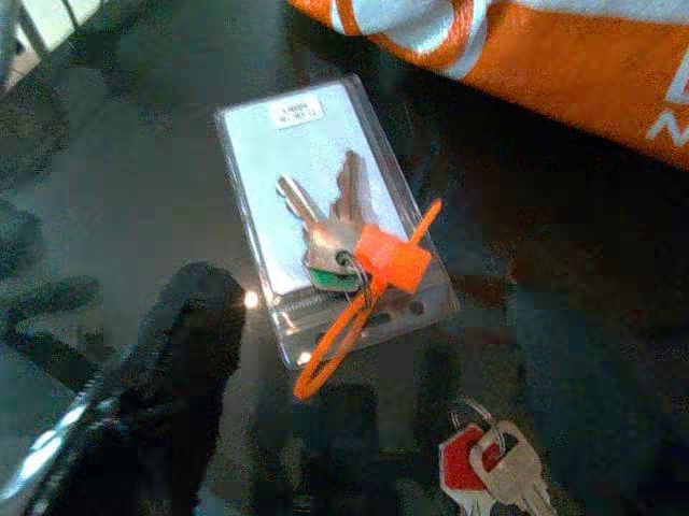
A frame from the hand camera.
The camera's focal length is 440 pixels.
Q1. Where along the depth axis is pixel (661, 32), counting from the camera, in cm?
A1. about 11.4 cm

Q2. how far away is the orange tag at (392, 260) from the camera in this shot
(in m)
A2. about 0.145 m

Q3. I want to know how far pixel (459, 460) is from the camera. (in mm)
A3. about 140 mm

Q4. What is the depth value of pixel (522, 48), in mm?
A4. about 139 mm

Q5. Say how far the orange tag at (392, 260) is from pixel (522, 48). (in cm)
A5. about 8.0 cm

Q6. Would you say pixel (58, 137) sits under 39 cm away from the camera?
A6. yes

